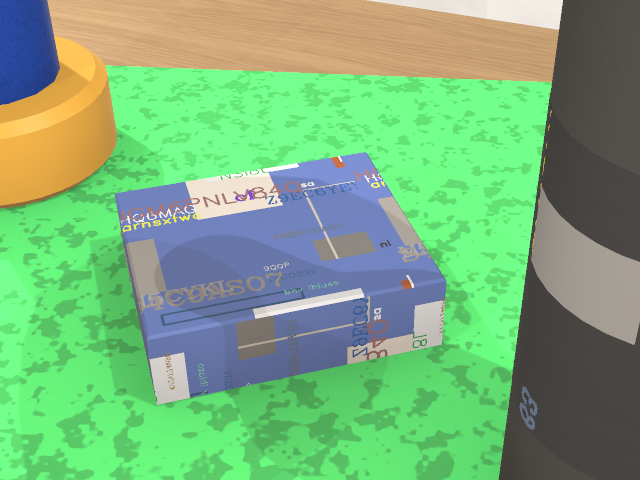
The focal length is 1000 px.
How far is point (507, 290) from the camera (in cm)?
32.7
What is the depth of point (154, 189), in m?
0.33
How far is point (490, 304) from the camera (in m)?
0.32
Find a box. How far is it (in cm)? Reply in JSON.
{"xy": [275, 275], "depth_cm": 29.2}
